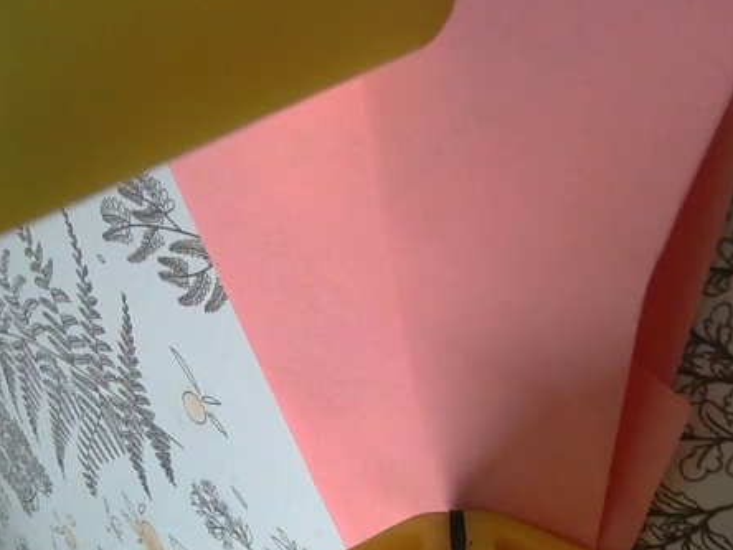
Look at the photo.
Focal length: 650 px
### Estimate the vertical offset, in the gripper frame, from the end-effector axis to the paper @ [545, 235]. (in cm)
up: 4.9

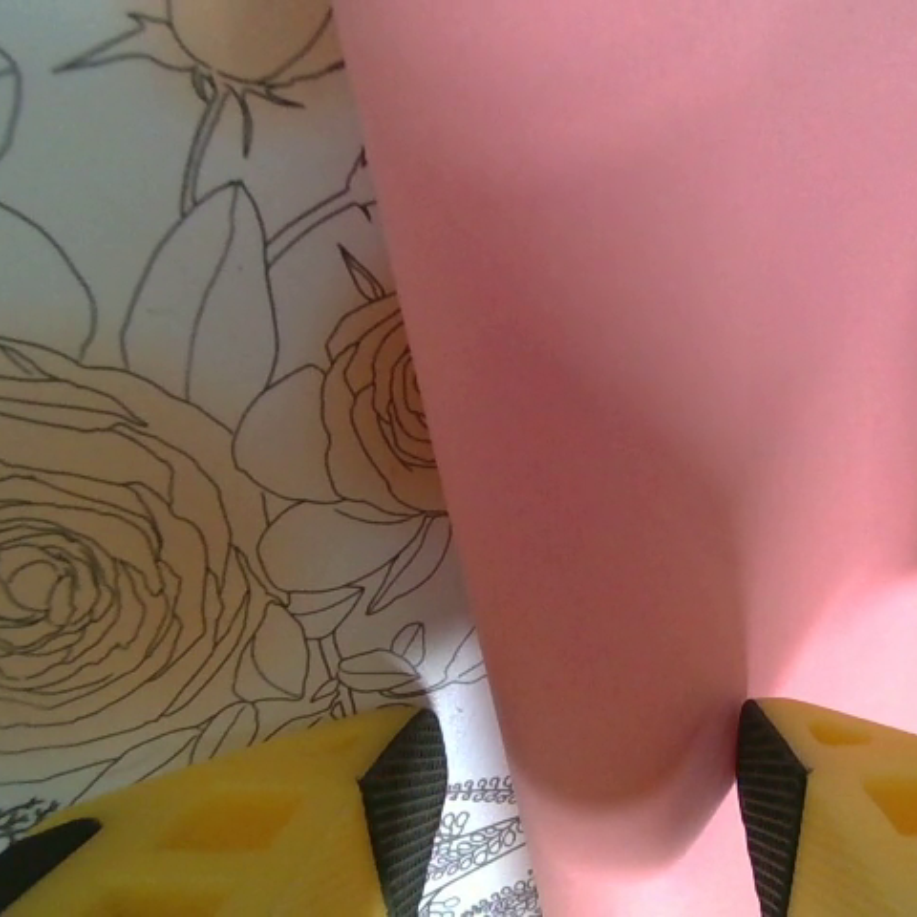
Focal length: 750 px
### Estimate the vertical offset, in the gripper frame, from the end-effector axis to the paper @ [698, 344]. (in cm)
up: 4.7

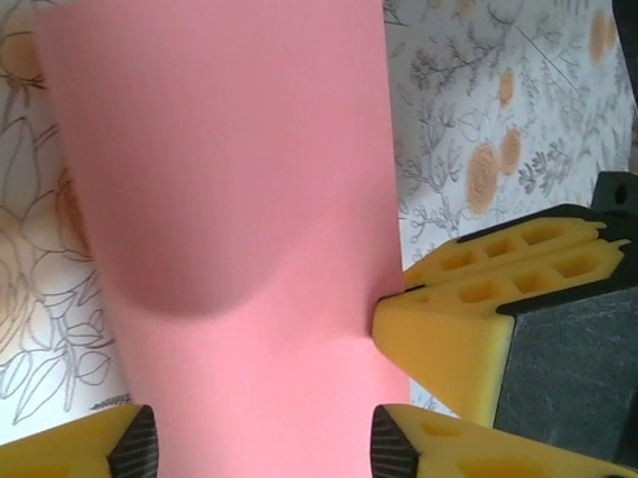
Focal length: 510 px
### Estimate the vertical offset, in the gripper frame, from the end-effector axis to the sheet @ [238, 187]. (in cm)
up: 3.3

